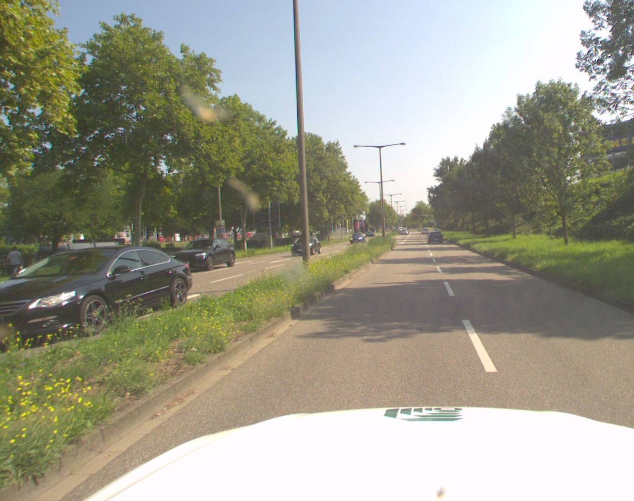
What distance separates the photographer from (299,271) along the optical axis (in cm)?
1340

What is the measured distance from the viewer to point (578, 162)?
20.5m

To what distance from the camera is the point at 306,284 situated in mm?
10460

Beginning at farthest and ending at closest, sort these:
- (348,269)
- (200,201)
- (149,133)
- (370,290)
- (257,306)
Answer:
(200,201) > (149,133) > (348,269) > (370,290) > (257,306)

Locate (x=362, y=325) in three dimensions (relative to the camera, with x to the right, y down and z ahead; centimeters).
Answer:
(80, 120, 784)

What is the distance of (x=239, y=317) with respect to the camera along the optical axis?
783 centimetres

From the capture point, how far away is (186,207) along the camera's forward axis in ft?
147

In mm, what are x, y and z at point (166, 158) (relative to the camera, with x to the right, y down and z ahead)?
(-8888, -5699, 32007)

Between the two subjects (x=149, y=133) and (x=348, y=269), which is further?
(x=149, y=133)

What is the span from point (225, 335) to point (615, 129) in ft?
39.4

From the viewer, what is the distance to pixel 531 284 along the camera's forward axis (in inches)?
477

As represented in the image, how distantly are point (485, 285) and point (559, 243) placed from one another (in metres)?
17.3

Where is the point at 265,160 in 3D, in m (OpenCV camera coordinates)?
(-3.74, -7.22, 40.01)

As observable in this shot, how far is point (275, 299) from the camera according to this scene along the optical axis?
8594mm

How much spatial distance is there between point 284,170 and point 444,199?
120 feet

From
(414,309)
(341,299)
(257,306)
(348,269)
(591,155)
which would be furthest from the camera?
(591,155)

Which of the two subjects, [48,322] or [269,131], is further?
[269,131]

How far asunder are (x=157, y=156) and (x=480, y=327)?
90.2ft

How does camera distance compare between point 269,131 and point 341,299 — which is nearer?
point 341,299

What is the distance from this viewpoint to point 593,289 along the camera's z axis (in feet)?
31.3

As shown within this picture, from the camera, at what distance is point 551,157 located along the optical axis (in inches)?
914

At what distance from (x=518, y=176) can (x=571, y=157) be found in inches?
112

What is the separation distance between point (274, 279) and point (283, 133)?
107ft
